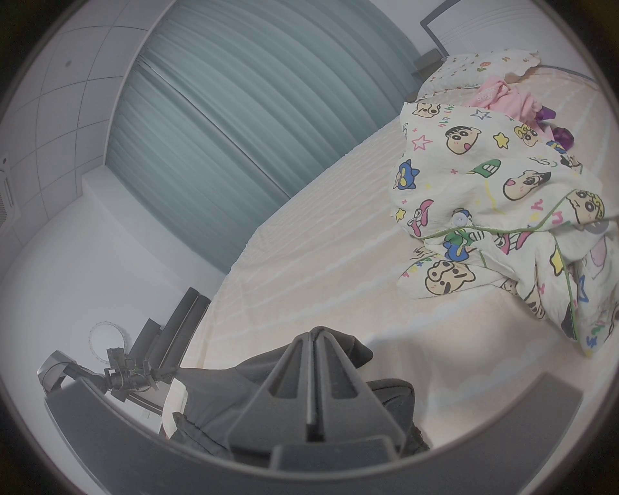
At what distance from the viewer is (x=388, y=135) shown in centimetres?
64.6

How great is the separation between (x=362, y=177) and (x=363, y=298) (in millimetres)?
428

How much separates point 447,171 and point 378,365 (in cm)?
22.2

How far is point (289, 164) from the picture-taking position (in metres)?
1.37

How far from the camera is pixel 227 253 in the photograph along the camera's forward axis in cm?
210.0

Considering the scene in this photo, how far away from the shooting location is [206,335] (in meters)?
0.55

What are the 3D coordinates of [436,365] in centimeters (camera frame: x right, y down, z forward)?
(11.0, 10.3, 10.4)

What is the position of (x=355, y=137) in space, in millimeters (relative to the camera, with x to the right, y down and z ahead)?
(370, -887, 1170)

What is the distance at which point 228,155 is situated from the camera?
4.402 ft

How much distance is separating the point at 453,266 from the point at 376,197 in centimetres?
26.6

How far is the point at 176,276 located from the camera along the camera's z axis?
1824mm

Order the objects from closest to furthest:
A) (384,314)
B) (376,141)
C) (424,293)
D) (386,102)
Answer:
(424,293) < (384,314) < (376,141) < (386,102)

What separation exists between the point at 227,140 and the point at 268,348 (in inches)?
64.85

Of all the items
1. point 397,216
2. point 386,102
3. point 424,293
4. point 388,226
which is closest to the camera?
point 424,293

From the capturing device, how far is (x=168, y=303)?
5.423 feet

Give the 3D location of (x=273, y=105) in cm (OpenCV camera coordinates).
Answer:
(-28.8, -114.0, 107.2)

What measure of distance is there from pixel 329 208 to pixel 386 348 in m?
0.45

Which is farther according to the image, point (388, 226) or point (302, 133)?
point (302, 133)

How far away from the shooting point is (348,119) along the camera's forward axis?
1.09 m

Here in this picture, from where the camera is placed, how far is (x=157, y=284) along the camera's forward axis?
1639 mm

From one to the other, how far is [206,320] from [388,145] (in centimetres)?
110.3

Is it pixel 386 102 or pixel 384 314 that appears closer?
pixel 384 314

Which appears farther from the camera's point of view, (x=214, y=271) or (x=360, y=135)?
(x=214, y=271)
